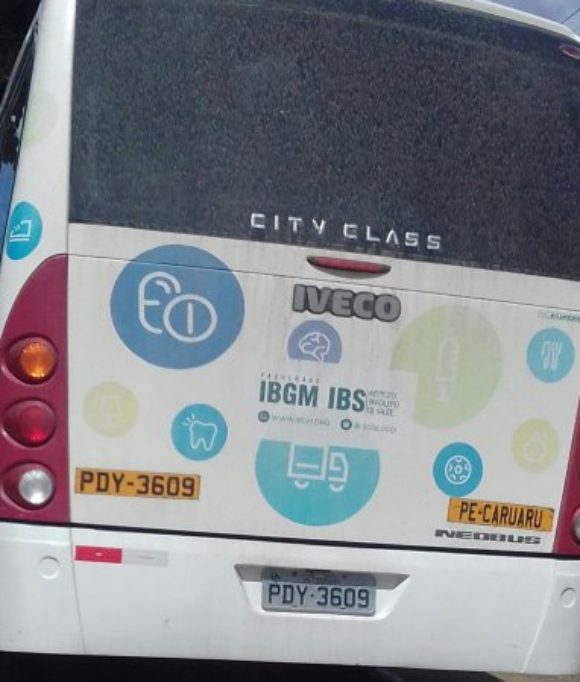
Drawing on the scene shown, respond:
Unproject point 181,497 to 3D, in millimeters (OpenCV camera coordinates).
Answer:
(-368, 531, 4380)

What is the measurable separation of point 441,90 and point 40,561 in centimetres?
223

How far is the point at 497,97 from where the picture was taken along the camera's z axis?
192 inches

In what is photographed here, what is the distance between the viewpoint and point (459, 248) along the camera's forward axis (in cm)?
470

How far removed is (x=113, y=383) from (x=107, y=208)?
1.94 feet

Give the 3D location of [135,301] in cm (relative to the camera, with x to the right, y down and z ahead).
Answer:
(-52, -13, 436)

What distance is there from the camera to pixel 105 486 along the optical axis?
432cm

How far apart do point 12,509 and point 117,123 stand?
4.47 ft

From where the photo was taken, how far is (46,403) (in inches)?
169

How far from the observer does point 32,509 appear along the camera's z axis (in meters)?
4.27

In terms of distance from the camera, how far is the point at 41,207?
4.34 metres

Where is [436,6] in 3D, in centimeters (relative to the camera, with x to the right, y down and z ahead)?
(56, -129, 499)

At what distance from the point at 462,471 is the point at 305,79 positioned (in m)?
1.53

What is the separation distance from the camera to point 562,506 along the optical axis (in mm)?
4769

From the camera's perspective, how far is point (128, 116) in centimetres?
449

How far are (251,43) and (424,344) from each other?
49.3 inches

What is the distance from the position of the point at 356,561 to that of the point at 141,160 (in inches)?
62.2

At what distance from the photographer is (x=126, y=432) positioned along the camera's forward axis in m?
4.35
